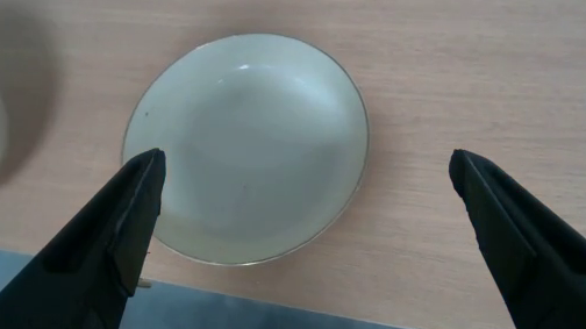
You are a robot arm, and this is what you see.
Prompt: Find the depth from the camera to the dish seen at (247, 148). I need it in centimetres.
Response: 24.1

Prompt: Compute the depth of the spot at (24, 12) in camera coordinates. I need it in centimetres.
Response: 31.9

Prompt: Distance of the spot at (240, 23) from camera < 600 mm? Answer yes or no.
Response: yes

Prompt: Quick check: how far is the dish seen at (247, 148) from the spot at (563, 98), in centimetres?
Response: 18.5

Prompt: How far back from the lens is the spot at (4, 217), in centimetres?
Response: 24.8

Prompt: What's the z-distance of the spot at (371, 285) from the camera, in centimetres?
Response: 19.7

